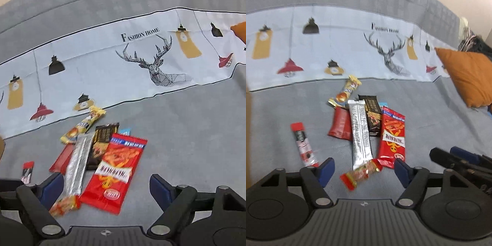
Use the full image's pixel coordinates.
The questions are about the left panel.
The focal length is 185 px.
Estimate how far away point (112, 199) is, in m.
0.248
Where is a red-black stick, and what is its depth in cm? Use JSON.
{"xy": [27, 172], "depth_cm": 34.8}
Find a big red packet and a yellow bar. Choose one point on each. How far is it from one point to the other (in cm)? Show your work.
Big red packet: at (115, 172), depth ≈ 27.9 cm
Yellow bar: at (84, 123), depth ≈ 39.9 cm
Gap in the image plane ≈ 10.1 cm
Depth gap = 39.9 − 27.9 = 12.0 cm
Straight-line distance = √(gap in the image plane² + depth gap²) = √(10.1² + 12.0²) = 15.7 cm
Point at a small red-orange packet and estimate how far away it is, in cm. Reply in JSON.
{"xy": [65, 205], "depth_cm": 25.7}
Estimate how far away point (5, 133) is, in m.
0.508
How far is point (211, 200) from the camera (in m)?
0.079
